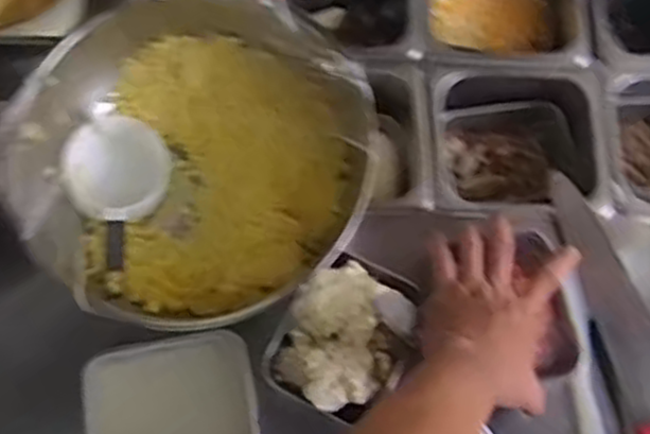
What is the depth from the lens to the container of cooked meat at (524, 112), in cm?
83.9
